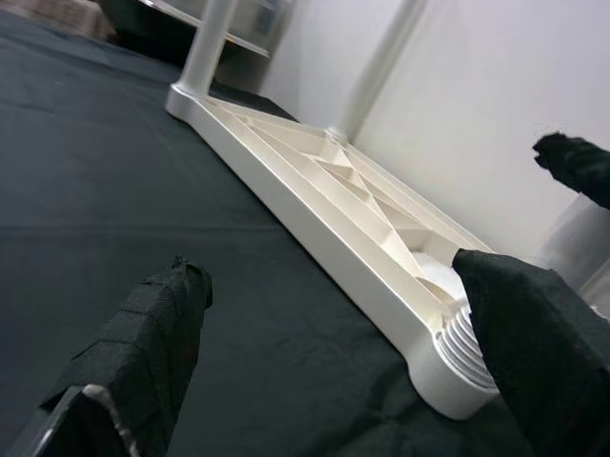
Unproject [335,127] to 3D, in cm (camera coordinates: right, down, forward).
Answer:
(5.3, -22.3, 84.0)

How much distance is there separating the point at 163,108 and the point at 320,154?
11.13 inches

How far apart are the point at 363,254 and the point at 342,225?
0.183 ft

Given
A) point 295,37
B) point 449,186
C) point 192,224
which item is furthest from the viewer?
point 295,37

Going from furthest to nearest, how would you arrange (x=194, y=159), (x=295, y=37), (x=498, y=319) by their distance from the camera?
(x=295, y=37) > (x=194, y=159) > (x=498, y=319)

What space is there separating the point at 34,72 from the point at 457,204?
2.165 feet

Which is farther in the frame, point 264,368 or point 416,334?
point 416,334

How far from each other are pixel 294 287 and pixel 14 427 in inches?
8.62

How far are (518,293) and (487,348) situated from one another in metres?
0.017

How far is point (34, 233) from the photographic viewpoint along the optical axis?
25.2 centimetres

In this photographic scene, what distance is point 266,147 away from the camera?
0.533 metres

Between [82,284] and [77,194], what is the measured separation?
0.339ft

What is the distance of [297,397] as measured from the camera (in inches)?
9.67

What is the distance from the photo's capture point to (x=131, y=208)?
327 millimetres

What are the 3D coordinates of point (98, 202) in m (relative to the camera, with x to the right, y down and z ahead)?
(-0.172, -0.022, 0.313)

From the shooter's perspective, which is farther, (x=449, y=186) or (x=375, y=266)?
(x=449, y=186)

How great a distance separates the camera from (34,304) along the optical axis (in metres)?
0.212

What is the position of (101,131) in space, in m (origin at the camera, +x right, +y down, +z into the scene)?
(-0.225, -0.106, 0.414)

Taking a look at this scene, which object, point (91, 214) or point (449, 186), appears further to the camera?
point (449, 186)

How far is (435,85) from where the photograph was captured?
2.434 feet

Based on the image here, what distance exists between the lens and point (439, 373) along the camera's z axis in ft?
0.942

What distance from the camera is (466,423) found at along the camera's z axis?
30.1 cm

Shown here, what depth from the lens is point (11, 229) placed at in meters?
0.246
